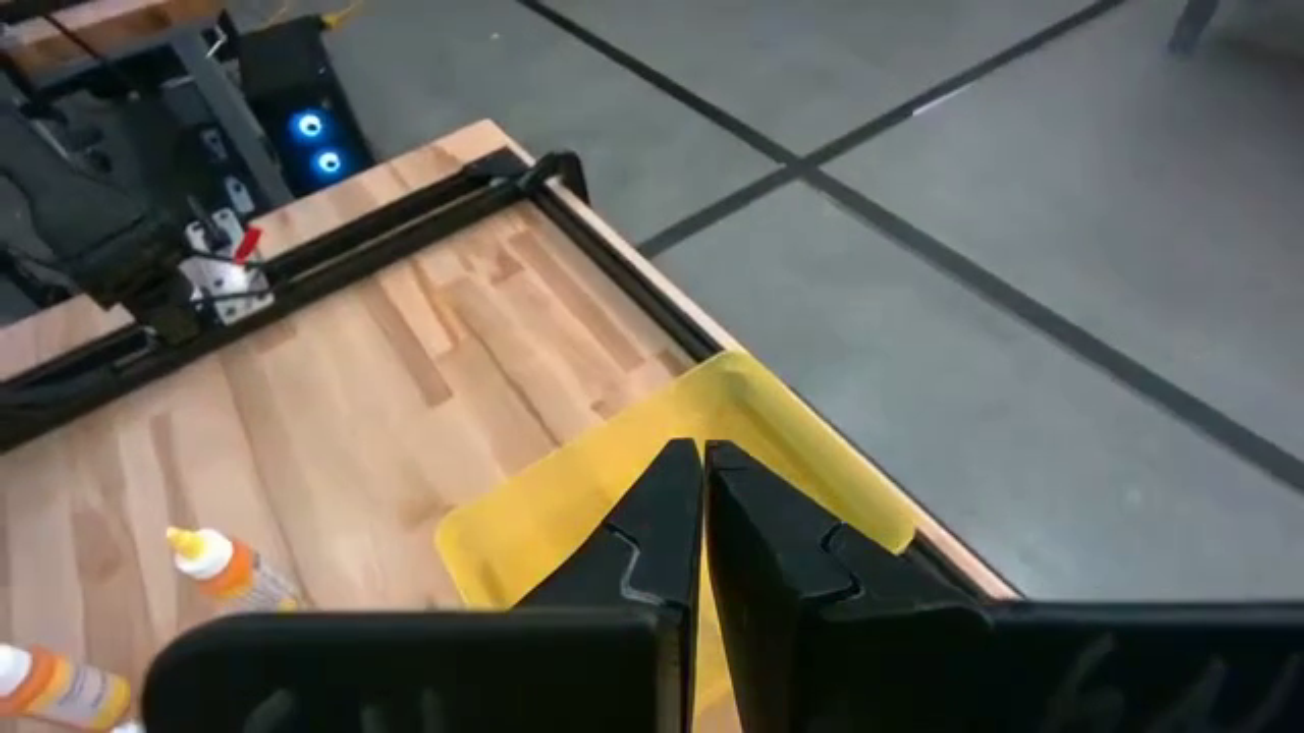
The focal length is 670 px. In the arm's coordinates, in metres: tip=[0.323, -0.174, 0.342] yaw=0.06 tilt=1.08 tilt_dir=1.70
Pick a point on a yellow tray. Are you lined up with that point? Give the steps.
Yellow tray: pixel (510, 536)
Going straight down, the gripper lands: below the image
Error right in the image ≈ -0.155 m
Error up in the image ≈ 0.164 m
Image right, in the arm's axes = (cos(yaw), sin(yaw)) = (cos(0.06), sin(0.06)) = (0.998, 0.060)
Image up, in the arm's axes = (-sin(yaw), cos(yaw)) = (-0.060, 0.998)
Move = error right × image right + error up × image up = -0.155 × (0.998, 0.060) + 0.164 × (-0.060, 0.998) = (-0.165, 0.154) m
Goal = tip + move = (0.323, -0.174) + (-0.165, 0.154) = (0.158, -0.020) m
Length of the move = √((-0.165)² + 0.154²) = 0.226 m
Lined up (within 0.02 m)? 0.226 ≥ 0.02, so no
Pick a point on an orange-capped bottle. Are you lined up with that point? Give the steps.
Orange-capped bottle: pixel (214, 558)
Going straight down, the gripper lands: below the image
Error right in the image ≈ -0.310 m
Error up in the image ≈ 0.116 m
Image right, in the arm's axes = (cos(yaw), sin(yaw)) = (cos(0.06), sin(0.06)) = (0.998, 0.060)
Image up, in the arm's axes = (-sin(yaw), cos(yaw)) = (-0.060, 0.998)
Move = error right × image right + error up × image up = -0.310 × (0.998, 0.060) + 0.116 × (-0.060, 0.998) = (-0.316, 0.097) m
Goal = tip + move = (0.323, -0.174) + (-0.316, 0.097) = (0.007, -0.077) m
Length of the move = √((-0.316)² + 0.097²) = 0.331 m
Lined up (within 0.02 m)? 0.331 ≥ 0.02, so no
